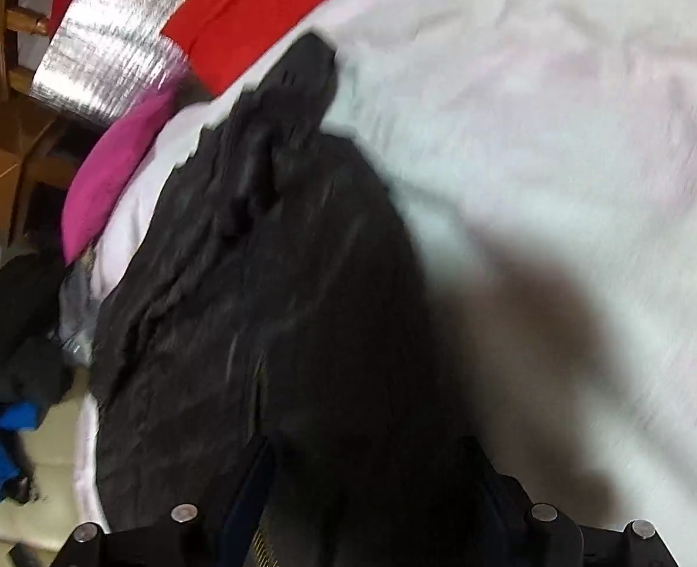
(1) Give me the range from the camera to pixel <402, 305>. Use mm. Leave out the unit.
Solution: 139
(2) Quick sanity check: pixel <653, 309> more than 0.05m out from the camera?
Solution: Yes
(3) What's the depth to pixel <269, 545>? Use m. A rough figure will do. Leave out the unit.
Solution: 0.12
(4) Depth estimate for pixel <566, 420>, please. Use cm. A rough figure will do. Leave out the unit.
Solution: 10
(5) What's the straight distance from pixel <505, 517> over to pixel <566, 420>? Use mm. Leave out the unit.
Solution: 53
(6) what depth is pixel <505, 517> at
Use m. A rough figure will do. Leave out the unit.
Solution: 0.07
